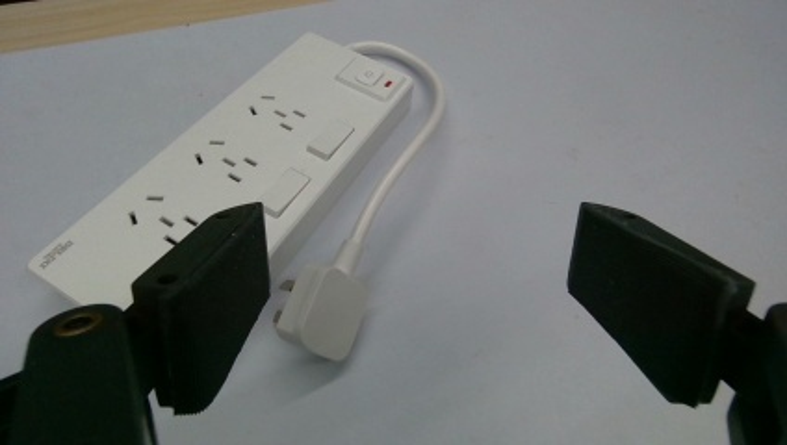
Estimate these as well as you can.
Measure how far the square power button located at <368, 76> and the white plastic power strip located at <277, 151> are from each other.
0.081 meters.

